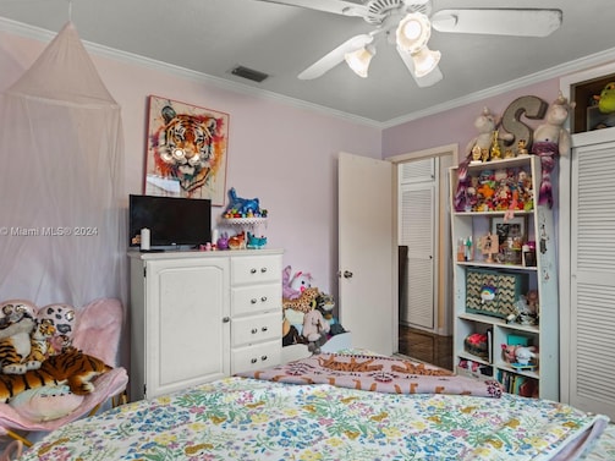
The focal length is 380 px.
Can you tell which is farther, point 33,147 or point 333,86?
point 333,86

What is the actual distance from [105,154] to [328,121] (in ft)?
7.18

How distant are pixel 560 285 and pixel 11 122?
3525 mm

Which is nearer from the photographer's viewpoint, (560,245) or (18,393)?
(18,393)

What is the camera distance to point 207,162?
3022 millimetres

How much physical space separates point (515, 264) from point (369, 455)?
7.11ft

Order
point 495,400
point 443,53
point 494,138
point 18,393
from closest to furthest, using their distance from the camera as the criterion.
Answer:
point 495,400 < point 18,393 < point 443,53 < point 494,138

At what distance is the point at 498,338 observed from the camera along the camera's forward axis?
2.82 meters

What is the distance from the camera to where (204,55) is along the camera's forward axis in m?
2.68

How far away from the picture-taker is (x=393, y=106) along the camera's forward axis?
11.9 feet

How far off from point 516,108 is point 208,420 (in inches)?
118

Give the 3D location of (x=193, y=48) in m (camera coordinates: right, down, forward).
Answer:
(-0.75, -1.21, 2.58)

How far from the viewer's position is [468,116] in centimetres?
331

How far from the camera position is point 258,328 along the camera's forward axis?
282 cm

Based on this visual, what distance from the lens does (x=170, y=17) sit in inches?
87.5

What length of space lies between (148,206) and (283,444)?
1919 mm

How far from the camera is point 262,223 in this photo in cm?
333

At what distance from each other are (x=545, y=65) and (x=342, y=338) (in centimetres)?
265

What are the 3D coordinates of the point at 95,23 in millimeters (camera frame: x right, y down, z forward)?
(-1230, -1209, 2312)

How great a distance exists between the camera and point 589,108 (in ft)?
8.53

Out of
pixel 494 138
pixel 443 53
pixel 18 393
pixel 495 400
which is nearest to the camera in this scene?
pixel 495 400

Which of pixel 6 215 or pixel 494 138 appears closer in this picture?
pixel 6 215

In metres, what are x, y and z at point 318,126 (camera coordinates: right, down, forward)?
(0.12, -1.03, 3.75)
